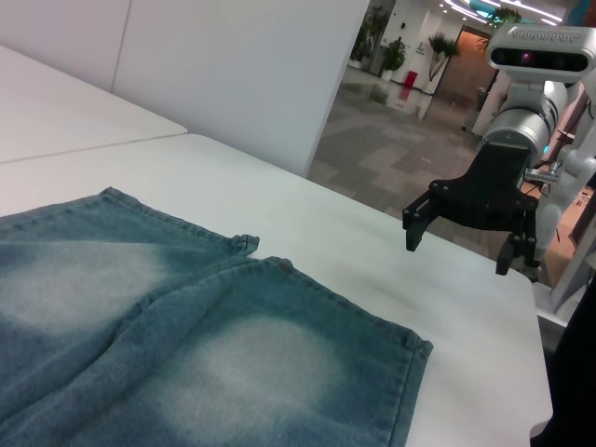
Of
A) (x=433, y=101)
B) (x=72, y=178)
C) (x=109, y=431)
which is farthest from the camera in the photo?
(x=433, y=101)

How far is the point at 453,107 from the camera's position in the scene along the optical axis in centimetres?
605.3

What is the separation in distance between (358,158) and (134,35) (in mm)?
3390

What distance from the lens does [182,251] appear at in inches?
21.03

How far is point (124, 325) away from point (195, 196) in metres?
0.32

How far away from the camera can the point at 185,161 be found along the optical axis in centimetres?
80.9

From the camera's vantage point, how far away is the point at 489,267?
2.636 feet

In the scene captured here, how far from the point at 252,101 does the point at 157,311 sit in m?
0.63

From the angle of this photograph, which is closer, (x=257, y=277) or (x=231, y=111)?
(x=257, y=277)

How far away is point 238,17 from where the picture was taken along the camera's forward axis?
0.94m

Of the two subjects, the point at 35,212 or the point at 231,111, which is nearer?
the point at 35,212

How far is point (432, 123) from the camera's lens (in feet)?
20.21

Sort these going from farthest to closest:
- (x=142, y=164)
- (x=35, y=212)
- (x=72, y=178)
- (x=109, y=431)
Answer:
(x=142, y=164), (x=72, y=178), (x=35, y=212), (x=109, y=431)

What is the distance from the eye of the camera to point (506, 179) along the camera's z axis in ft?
1.69

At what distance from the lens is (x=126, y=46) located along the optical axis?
1.02 m

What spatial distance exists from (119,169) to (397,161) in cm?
414.4

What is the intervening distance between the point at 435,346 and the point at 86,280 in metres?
0.31

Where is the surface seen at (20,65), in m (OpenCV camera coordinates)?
(-0.469, -0.279, 0.993)

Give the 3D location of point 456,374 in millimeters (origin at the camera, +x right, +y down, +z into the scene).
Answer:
(144, 130, 497)

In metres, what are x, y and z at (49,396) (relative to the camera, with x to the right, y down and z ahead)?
(-0.132, 0.093, 0.314)

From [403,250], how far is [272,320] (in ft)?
1.09

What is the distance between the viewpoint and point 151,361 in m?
0.37
